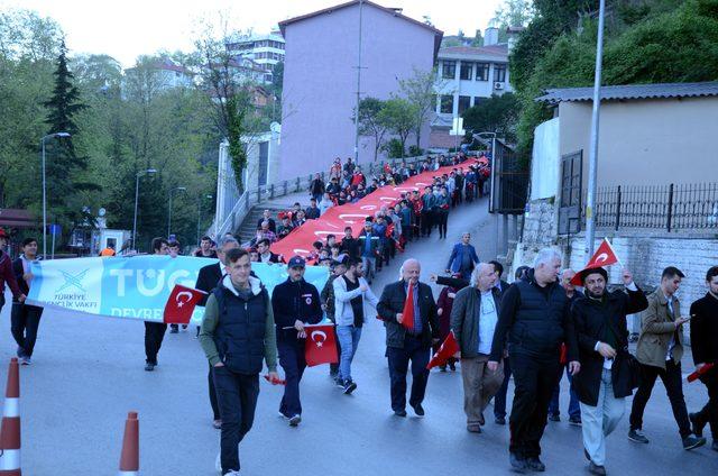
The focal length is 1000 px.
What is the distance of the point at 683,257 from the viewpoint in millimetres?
20469

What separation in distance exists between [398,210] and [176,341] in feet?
54.8

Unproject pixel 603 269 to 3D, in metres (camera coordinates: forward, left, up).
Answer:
(9.09, -2.22, -0.29)

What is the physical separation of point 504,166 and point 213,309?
2677 cm

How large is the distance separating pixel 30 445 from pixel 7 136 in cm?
6256

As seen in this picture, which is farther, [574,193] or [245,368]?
[574,193]

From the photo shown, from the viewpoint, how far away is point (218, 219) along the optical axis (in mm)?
53344

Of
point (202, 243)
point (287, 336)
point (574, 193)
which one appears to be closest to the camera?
point (287, 336)

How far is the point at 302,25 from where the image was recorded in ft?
221

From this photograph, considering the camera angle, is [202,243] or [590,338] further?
[202,243]

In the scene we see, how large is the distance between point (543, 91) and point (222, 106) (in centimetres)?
2148

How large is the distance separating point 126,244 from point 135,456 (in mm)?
53992

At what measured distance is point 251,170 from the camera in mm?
60875

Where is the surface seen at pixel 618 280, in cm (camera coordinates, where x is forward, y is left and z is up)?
(2234, -580, -94)

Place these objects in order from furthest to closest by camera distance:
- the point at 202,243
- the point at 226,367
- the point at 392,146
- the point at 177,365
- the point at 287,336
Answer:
the point at 392,146
the point at 202,243
the point at 177,365
the point at 287,336
the point at 226,367

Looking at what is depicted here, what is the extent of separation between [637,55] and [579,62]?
2.09 metres

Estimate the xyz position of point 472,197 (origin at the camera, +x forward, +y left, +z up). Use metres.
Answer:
(45.50, -5.18, 1.86)

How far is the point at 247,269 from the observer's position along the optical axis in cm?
794

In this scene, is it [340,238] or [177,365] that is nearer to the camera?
[177,365]

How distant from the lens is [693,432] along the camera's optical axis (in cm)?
1090

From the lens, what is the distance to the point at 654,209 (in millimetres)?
22016

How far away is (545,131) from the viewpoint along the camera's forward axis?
2894cm

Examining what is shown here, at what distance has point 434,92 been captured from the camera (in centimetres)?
6444
